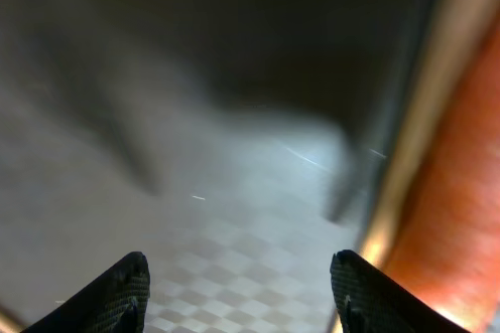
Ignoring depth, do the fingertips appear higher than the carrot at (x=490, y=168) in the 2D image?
No.
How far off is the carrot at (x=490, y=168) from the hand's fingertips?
7 cm.
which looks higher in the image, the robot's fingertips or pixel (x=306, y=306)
The robot's fingertips.
